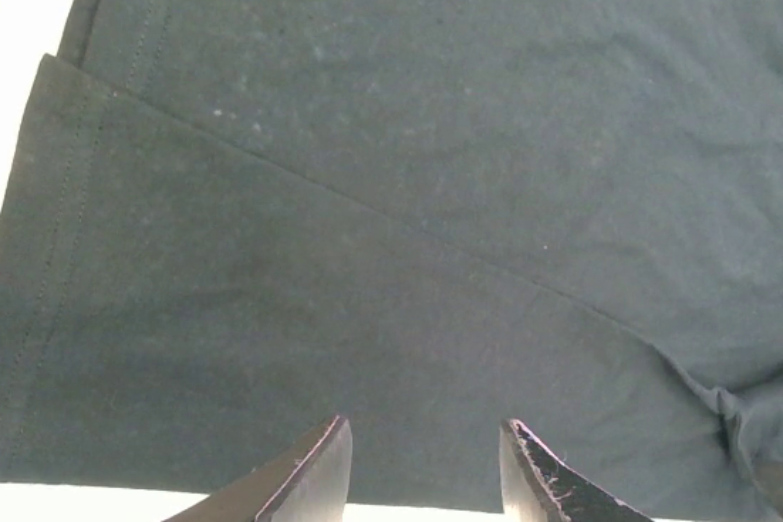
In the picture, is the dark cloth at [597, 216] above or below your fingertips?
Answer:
Above.
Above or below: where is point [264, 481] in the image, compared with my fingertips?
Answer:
Below.
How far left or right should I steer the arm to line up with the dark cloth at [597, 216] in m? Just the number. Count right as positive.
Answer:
+0.090
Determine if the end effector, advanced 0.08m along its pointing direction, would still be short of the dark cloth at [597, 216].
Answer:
Yes.
